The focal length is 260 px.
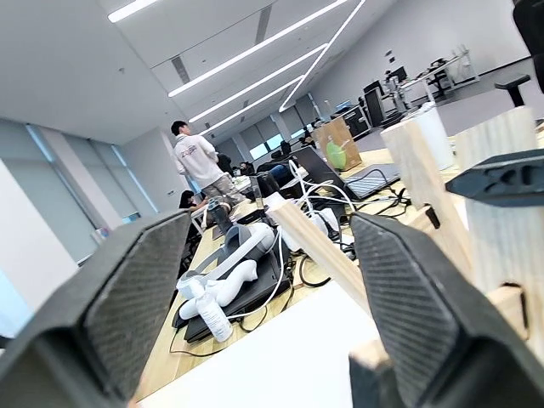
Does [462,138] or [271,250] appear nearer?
[462,138]

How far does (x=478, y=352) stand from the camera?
46mm

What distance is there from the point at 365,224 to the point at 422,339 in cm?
3.6

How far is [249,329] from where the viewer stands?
526 millimetres

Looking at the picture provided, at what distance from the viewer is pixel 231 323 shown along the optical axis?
1.879ft

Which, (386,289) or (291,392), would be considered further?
(291,392)

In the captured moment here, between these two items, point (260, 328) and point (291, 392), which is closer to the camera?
point (291, 392)

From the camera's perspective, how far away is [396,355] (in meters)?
0.068

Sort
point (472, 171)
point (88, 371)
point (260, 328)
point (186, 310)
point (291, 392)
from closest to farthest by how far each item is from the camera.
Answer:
point (88, 371), point (472, 171), point (291, 392), point (260, 328), point (186, 310)

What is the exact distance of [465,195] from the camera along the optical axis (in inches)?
5.16

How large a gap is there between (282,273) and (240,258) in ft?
0.439

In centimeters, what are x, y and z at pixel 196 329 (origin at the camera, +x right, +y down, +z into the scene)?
(-17.2, 27.4, 59.8)

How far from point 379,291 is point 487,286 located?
115mm

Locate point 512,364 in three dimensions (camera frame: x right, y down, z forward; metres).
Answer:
(0.040, 0.025, 0.042)

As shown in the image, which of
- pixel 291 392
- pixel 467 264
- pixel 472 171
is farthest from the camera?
pixel 291 392

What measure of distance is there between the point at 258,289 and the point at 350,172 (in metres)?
0.920

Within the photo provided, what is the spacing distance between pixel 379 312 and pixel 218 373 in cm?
46.3

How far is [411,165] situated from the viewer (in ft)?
0.933

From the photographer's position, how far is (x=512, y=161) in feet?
0.360

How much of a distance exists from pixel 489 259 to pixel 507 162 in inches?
2.28

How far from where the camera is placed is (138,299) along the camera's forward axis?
6.6 centimetres

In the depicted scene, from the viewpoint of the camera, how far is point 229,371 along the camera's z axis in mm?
438

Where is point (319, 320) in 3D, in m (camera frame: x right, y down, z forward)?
(0.082, 0.185, 0.435)
